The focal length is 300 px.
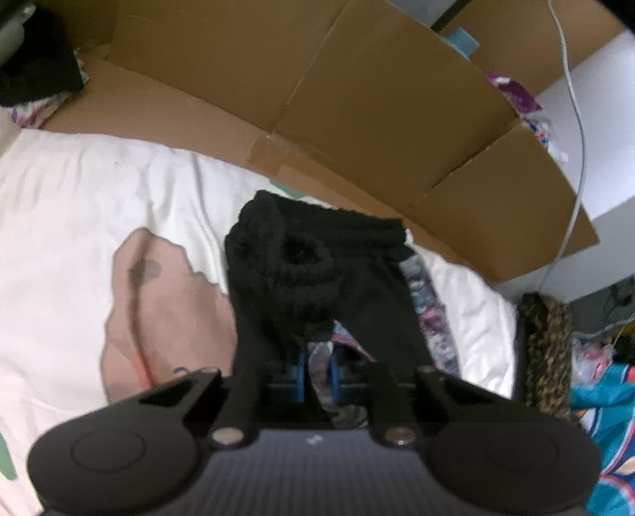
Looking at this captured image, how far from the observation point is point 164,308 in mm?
202

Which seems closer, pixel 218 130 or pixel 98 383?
pixel 98 383

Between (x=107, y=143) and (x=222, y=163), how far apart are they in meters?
0.126

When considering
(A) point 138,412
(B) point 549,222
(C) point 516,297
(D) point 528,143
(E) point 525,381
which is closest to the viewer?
(A) point 138,412

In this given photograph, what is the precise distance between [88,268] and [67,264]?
0.021 metres

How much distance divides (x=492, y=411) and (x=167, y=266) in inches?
8.98

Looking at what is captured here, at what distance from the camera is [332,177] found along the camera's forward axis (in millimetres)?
368

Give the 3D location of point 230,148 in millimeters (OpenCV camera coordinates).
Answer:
(-101, -155, 312)

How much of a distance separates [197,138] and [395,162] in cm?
24.3

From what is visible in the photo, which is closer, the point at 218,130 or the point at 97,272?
the point at 97,272

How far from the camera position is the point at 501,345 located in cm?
36.2

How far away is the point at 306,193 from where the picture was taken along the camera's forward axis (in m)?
0.334

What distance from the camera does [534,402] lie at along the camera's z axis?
326 mm

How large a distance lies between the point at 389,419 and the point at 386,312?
21.5 centimetres

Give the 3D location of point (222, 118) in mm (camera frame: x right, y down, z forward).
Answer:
(-119, -207, 324)

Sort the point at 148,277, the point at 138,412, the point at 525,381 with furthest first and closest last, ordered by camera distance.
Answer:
the point at 525,381
the point at 148,277
the point at 138,412

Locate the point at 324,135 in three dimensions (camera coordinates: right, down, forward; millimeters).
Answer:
(11, -179, 336)

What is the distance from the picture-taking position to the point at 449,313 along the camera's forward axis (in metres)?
0.351

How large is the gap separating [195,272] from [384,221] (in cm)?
18.4

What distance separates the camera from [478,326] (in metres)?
0.362

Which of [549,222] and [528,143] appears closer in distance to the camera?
[528,143]

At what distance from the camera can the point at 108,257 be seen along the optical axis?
19.0cm

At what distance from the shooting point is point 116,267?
0.191 m
